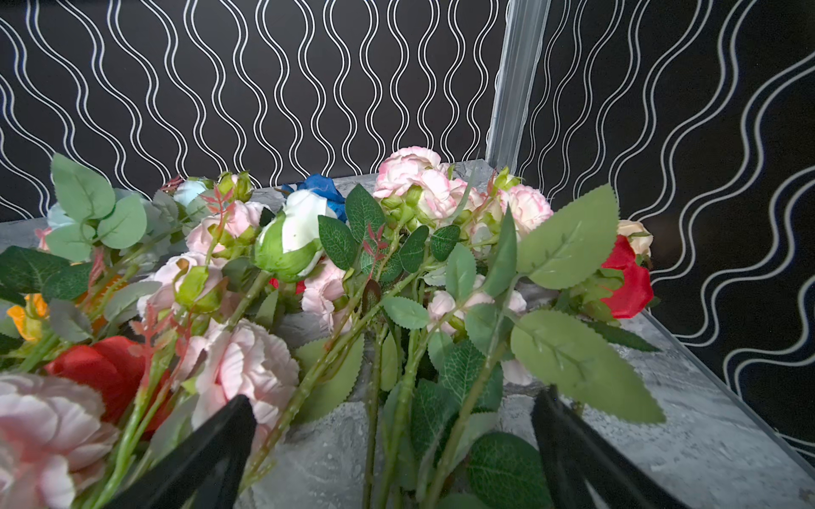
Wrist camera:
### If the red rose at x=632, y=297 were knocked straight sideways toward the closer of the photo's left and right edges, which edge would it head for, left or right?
right

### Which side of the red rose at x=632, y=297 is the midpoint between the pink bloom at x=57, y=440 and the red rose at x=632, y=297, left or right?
left

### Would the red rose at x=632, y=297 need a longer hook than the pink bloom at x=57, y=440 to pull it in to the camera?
yes

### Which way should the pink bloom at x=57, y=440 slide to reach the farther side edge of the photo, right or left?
right

